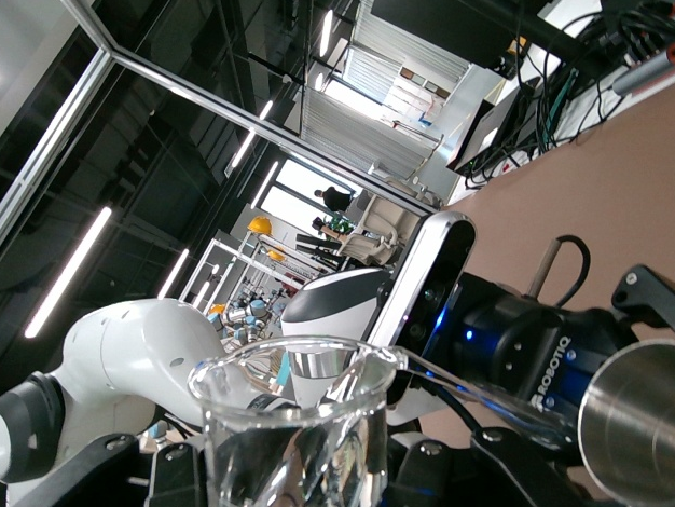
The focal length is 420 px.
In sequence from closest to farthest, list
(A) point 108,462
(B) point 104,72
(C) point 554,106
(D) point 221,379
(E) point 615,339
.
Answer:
(A) point 108,462 < (D) point 221,379 < (E) point 615,339 < (C) point 554,106 < (B) point 104,72

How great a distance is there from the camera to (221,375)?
0.398 ft

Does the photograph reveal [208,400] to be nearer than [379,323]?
Yes

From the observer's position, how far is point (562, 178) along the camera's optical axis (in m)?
0.679

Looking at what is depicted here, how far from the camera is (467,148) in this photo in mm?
1248

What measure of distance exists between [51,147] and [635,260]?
4.653ft

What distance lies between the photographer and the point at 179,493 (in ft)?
0.306

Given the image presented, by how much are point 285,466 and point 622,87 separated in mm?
743

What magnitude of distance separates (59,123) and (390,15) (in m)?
0.975

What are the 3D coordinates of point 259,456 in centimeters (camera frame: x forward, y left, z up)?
(9.3, 1.8, -4.6)

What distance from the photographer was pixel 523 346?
0.191 meters

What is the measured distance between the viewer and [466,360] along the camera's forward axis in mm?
206

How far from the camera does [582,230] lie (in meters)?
0.553

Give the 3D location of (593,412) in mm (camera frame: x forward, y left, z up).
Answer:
(143, -89, -55)

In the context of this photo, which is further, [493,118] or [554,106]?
[493,118]

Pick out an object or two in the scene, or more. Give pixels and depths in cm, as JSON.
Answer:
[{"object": "tumbler", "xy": [295, 422], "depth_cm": 9.4}]

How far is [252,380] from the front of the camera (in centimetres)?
13.2

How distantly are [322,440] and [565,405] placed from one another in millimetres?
128
